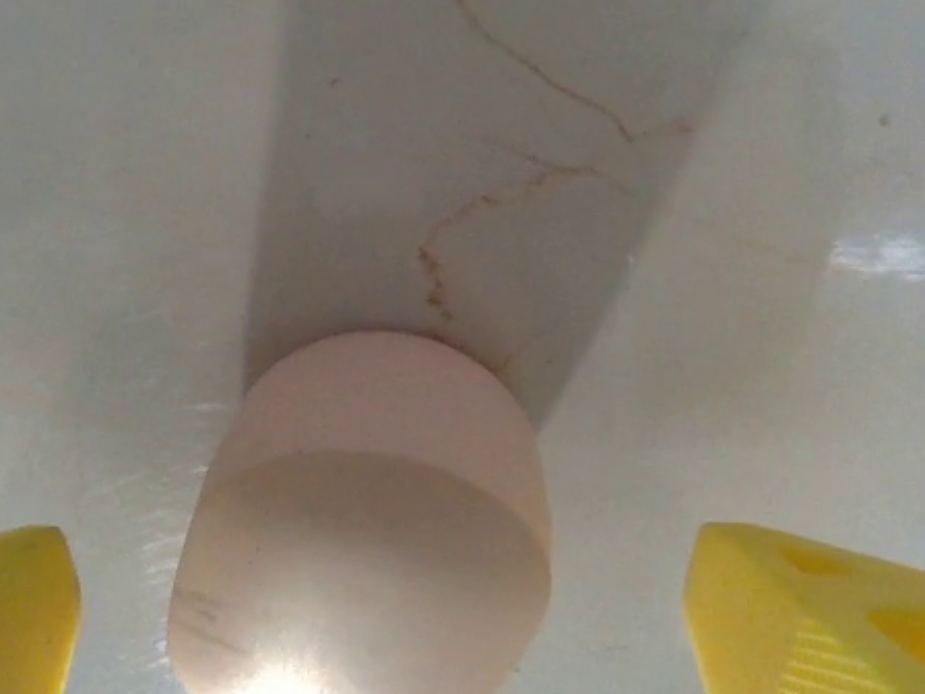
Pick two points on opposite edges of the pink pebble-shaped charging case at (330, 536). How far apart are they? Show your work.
Actual span ≈ 4.0 cm
Edge pixels: (200, 493), (547, 608)
Span in the image = sqrt((547 - 200)^2 + (608 - 493)^2) = 366 px
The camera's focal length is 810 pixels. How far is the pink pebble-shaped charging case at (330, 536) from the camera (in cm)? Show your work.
Distance = focal length * actual span / span in the image = 810 * 4.0 / 366 = 8.9 cm
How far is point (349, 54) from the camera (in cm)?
8.2
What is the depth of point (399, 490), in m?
0.08
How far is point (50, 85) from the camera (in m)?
0.09
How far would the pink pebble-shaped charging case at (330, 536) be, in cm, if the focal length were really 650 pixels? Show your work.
Distance = focal length * actual span / span in the image = 650 * 4.0 / 366 = 7.1 cm
